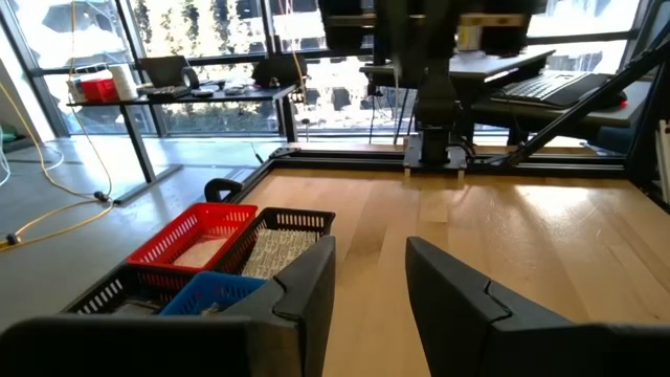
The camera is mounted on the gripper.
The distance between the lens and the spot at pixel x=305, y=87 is two hundred twenty-four centimetres.
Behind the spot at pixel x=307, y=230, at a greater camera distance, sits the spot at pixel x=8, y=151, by three hundred twenty-one centimetres.
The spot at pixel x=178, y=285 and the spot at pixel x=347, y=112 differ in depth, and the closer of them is the spot at pixel x=178, y=285.
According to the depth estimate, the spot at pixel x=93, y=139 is three hundred eighty-two centimetres from the camera.
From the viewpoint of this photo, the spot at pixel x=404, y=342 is thirty-five centimetres away.
